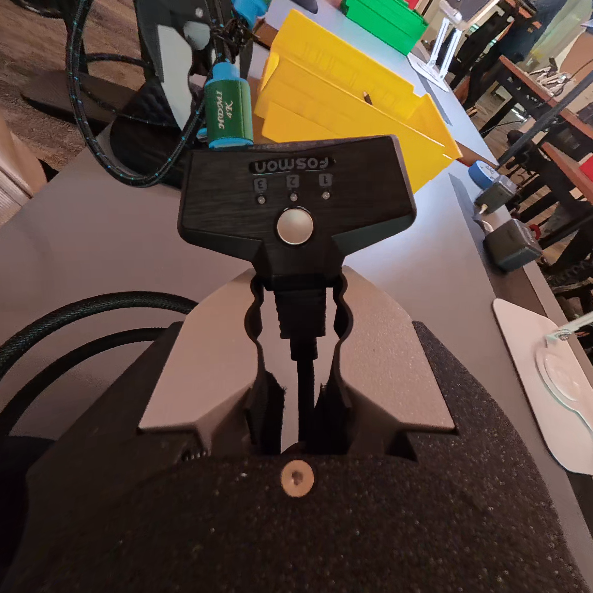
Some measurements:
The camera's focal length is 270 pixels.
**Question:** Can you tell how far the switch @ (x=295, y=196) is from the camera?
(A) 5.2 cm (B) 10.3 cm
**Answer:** (B)

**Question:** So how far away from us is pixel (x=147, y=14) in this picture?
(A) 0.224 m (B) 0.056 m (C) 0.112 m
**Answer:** (A)

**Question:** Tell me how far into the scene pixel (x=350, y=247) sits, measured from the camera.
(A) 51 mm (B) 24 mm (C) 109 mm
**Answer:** (C)

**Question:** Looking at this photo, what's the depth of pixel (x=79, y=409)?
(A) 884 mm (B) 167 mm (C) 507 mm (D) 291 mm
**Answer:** (B)

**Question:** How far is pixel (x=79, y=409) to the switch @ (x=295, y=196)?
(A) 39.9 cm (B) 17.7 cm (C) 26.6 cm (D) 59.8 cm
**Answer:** (B)

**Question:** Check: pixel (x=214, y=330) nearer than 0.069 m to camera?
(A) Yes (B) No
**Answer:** (B)

